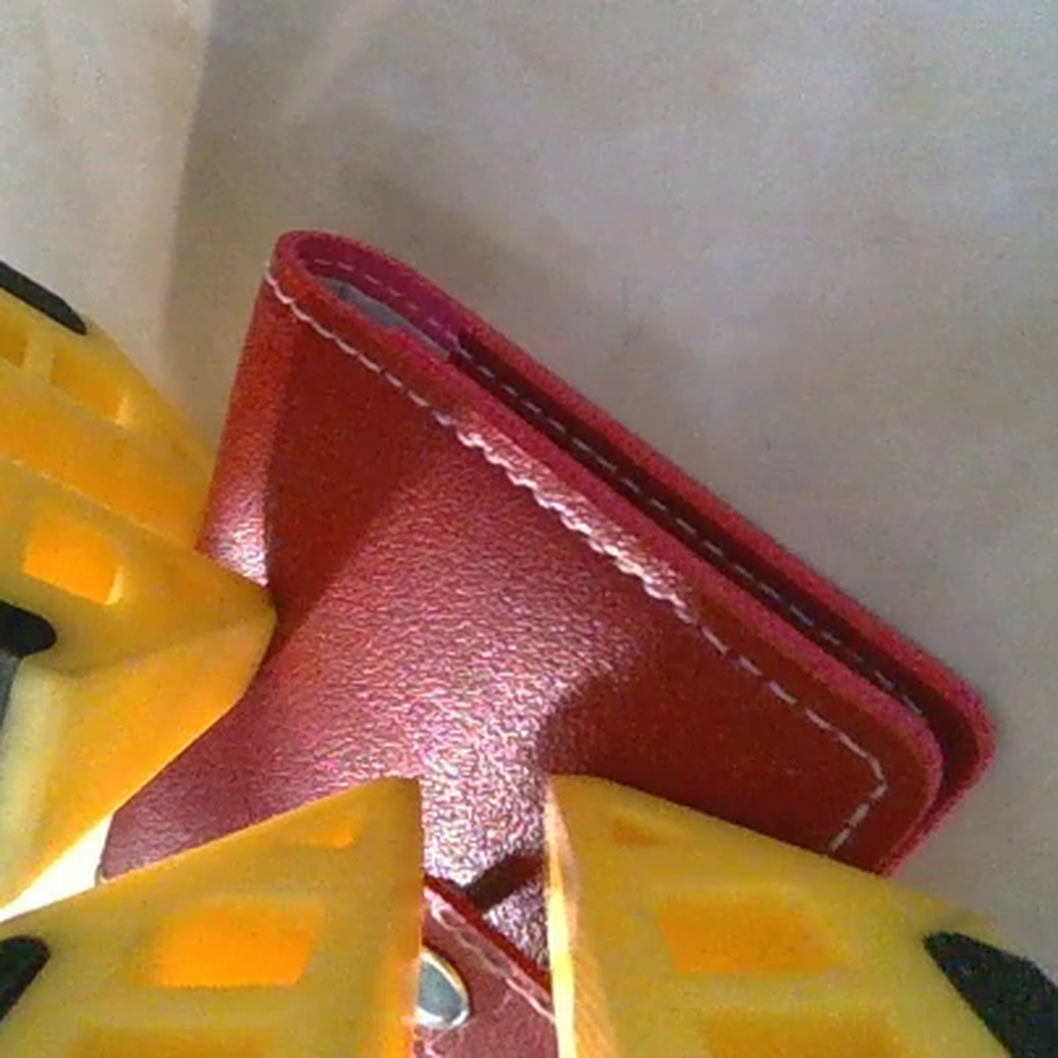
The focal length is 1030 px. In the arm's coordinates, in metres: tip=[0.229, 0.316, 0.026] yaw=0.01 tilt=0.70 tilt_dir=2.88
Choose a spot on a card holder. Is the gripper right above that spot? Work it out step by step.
Card holder: at (535, 587)
Where the gripper would land: (519, 805)
Offset right in the image ≈ 0.002 m
Offset up in the image ≈ 0.023 m
Image right, in the arm's axes = (cos(yaw), sin(yaw)) = (cos(0.01), sin(0.01)) = (1.000, 0.010)
Image up, in the arm's axes = (-sin(yaw), cos(yaw)) = (-0.010, 1.000)
Move = offset right × image right + offset up × image up = 0.002 × (1.000, 0.010) + 0.023 × (-0.010, 1.000) = (0.002, 0.023) m
Goal = tip + move = (0.229, 0.316) + (0.002, 0.023) = (0.231, 0.339) m
Distance to move = √(0.002² + 0.023²) = 0.023 m
Lined up (within 0.02 m)? 0.023 ≥ 0.02, so no
